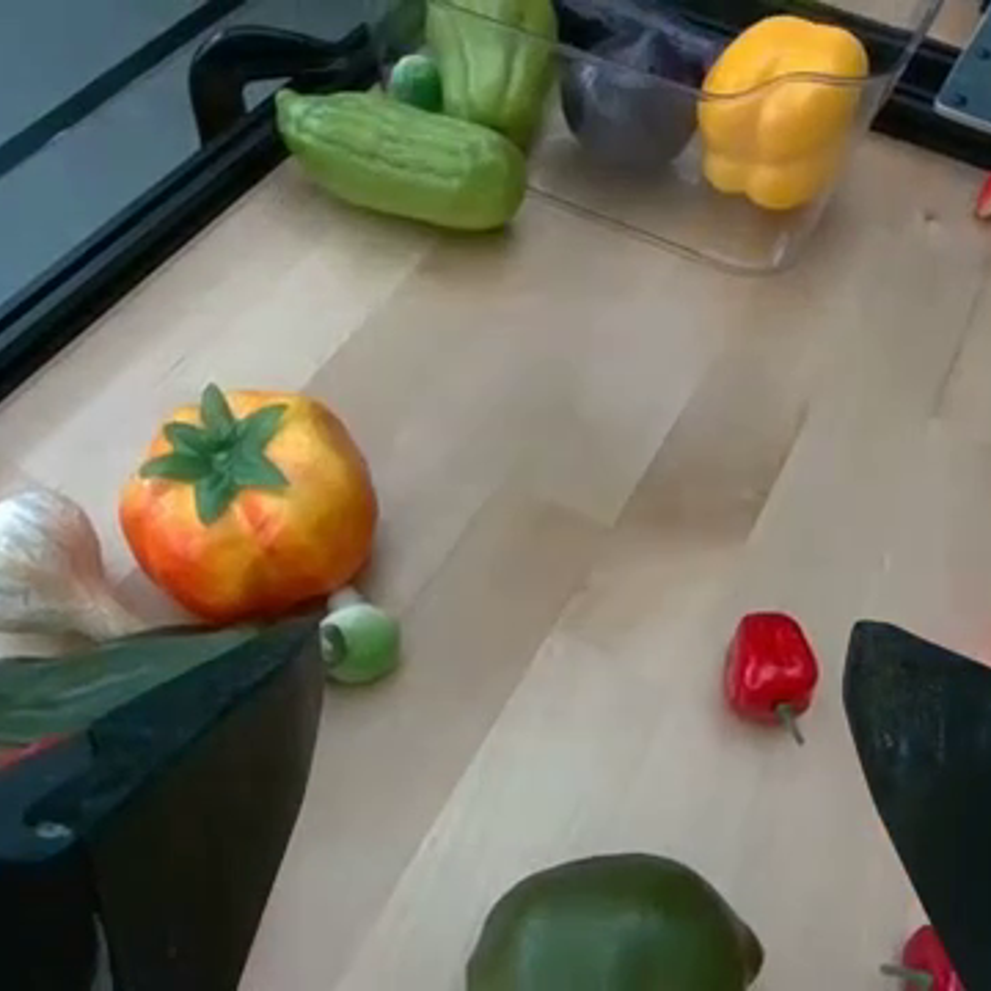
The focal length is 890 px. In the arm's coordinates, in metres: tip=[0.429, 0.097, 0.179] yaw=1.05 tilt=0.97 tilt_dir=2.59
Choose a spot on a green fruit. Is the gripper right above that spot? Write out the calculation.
Green fruit: pixel (617, 923)
Spot straight below the gripper: (529, 911)
Gap right in the image ≈ 0.022 m
Gap up in the image ≈ -0.004 m
Image right, in the arm's axes = (cos(yaw), sin(yaw)) = (cos(1.05), sin(1.05)) = (0.498, 0.867)
Image up, in the arm's axes = (-sin(yaw), cos(yaw)) = (-0.867, 0.498)
Move = gap right × image right + gap up × image up = 0.022 × (0.498, 0.867) + (-0.004) × (-0.867, 0.498) = (0.014, 0.017) m
Goal = tip + move = (0.429, 0.097) + (0.014, 0.017) = (0.443, 0.114) m
Length of the move = √(0.014² + 0.017²) = 0.022 m
Lined up (within 0.02 m)? 0.022 ≥ 0.02, so no
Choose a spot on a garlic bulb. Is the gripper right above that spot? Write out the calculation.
Garlic bulb: pixel (28, 587)
Spot straight below the gripper: (529, 911)
Gap right in the image ≈ -0.158 m
Gap up in the image ≈ 0.093 m
Image right, in the arm's axes = (cos(yaw), sin(yaw)) = (cos(1.05), sin(1.05)) = (0.498, 0.867)
Image up, in the arm's axes = (-sin(yaw), cos(yaw)) = (-0.867, 0.498)
Move = gap right × image right + gap up × image up = -0.158 × (0.498, 0.867) + 0.093 × (-0.867, 0.498) = (-0.159, -0.091) m
Goal = tip + move = (0.429, 0.097) + (-0.159, -0.091) = (0.270, 0.006) m
Length of the move = √((-0.159)² + (-0.091)²) = 0.183 m
Lined up (within 0.02 m)? 0.183 ≥ 0.02, so no
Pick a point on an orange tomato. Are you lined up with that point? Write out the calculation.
Orange tomato: pixel (249, 494)
Spot straight below the gripper: (529, 911)
Gap right in the image ≈ -0.086 m
Gap up in the image ≈ 0.112 m
Image right, in the arm's axes = (cos(yaw), sin(yaw)) = (cos(1.05), sin(1.05)) = (0.498, 0.867)
Image up, in the arm's axes = (-sin(yaw), cos(yaw)) = (-0.867, 0.498)
Move = gap right × image right + gap up × image up = -0.086 × (0.498, 0.867) + 0.112 × (-0.867, 0.498) = (-0.140, -0.019) m
Goal = tip + move = (0.429, 0.097) + (-0.140, -0.019) = (0.289, 0.078) m
Length of the move = √((-0.140)² + (-0.019)²) = 0.141 m
Lined up (within 0.02 m)? 0.141 ≥ 0.02, so no
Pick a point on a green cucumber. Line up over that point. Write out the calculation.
Green cucumber: pixel (403, 161)
Spot straight below the gripper: (529, 911)
Gap right in the image ≈ -0.055 m
Gap up in the image ≈ 0.311 m
Image right, in the arm's axes = (cos(yaw), sin(yaw)) = (cos(1.05), sin(1.05)) = (0.498, 0.867)
Image up, in the arm's axes = (-sin(yaw), cos(yaw)) = (-0.867, 0.498)
Move = gap right × image right + gap up × image up = -0.055 × (0.498, 0.867) + 0.311 × (-0.867, 0.498) = (-0.297, 0.107) m
Goal = tip + move = (0.429, 0.097) + (-0.297, 0.107) = (0.132, 0.204) m
Length of the move = √((-0.297)² + 0.107²) = 0.316 m
Lined up before moving (within 0.02 m)? 0.316 ≥ 0.02, so no
